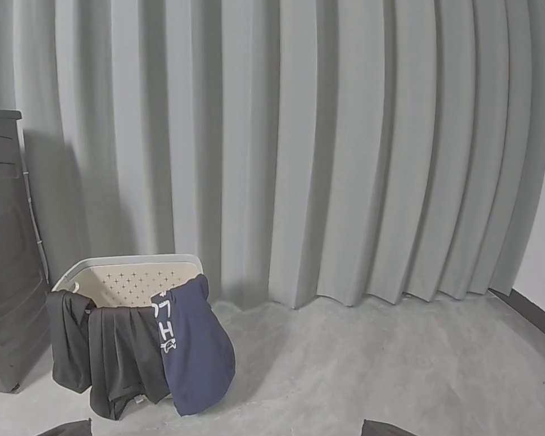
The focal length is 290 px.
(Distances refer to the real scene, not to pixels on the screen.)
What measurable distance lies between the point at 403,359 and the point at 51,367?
1.230m

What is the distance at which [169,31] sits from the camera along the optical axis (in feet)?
3.004

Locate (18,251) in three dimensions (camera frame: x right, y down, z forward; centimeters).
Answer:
(-79.0, 7.3, 70.4)

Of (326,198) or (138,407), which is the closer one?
(138,407)

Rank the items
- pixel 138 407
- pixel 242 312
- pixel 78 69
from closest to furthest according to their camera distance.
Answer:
pixel 138 407
pixel 78 69
pixel 242 312

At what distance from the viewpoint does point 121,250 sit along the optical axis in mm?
1072

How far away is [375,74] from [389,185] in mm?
426

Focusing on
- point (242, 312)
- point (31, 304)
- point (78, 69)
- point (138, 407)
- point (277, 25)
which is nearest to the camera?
point (138, 407)

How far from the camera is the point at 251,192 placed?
1.050 metres

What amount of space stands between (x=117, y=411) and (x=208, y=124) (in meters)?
0.933

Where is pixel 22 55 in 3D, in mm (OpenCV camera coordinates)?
(-842, -641, 769)

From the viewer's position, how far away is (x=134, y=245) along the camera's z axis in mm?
1071

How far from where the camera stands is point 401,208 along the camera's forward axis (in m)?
1.192

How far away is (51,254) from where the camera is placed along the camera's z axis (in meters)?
0.951

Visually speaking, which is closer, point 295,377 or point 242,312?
point 295,377

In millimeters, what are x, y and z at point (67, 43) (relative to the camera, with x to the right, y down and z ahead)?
(-669, -651, 815)

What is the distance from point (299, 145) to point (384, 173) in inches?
13.70

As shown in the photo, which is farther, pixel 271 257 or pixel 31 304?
pixel 271 257

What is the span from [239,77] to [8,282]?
3.267 feet

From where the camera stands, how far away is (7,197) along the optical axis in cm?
67.3

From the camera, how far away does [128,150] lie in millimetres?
973

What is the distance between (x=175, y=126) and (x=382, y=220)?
891 mm

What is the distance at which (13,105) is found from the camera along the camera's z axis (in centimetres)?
85.1
